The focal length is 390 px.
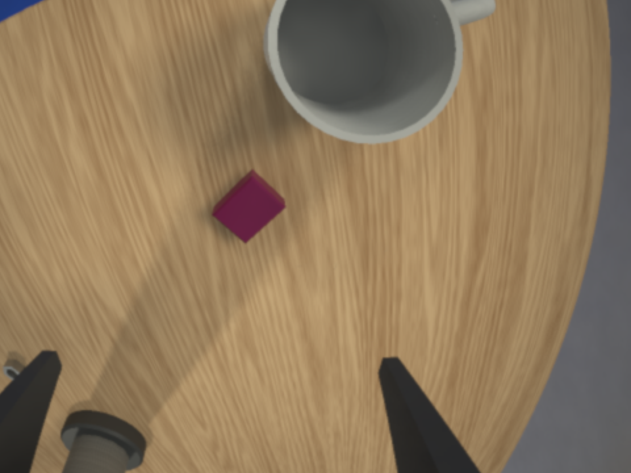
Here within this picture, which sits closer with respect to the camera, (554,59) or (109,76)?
(109,76)

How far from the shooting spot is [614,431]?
0.48 m

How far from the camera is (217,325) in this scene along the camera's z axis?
0.880 feet

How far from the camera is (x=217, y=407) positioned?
12.27 inches

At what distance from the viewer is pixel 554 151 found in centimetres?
23.9

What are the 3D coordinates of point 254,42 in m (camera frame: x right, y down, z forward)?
(-0.029, -0.102, 0.188)

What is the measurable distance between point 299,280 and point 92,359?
184mm

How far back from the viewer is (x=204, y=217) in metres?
0.23

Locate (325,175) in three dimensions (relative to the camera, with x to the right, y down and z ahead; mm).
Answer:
(6, -35, 228)

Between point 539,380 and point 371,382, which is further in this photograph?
point 539,380

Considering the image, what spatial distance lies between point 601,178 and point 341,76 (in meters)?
0.22

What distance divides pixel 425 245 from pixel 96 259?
0.22 meters

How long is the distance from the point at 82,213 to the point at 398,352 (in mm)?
256

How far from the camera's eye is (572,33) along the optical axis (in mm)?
202

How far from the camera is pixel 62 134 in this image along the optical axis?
19.1 centimetres

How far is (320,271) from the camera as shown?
25.8cm
